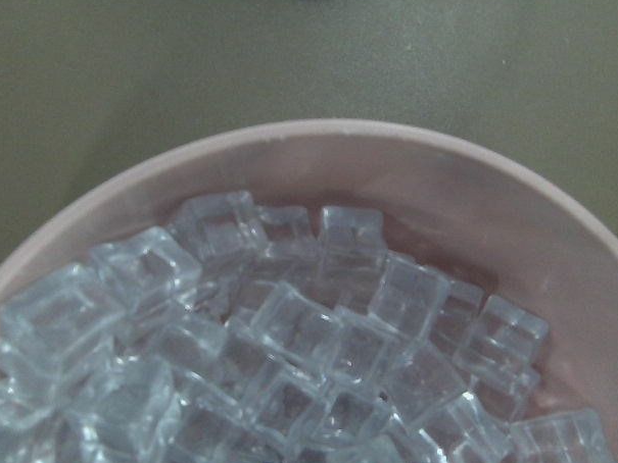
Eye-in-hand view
Question: how far away is pixel column 182, row 82 from the camera in this shot
A. 307 mm
B. 204 mm
Answer: B

Question: Is distance camera to pixel column 5, row 393 smaller than 200 mm?
A. Yes
B. No
Answer: A

Question: What's farther from the viewpoint: pixel column 444, row 447 or pixel column 43, row 146?
A. pixel column 444, row 447
B. pixel column 43, row 146
Answer: B

Question: Checking: how far is pixel column 364, row 384 from my camera right now?
A. 60 mm
B. 37 mm
C. 158 mm
D. 98 mm
Answer: C

Question: Tell me how far into the scene pixel column 262, row 142 sits, measured from the camera.
A. 111 mm
B. 34 mm
C. 200 mm
D. 62 mm
Answer: A

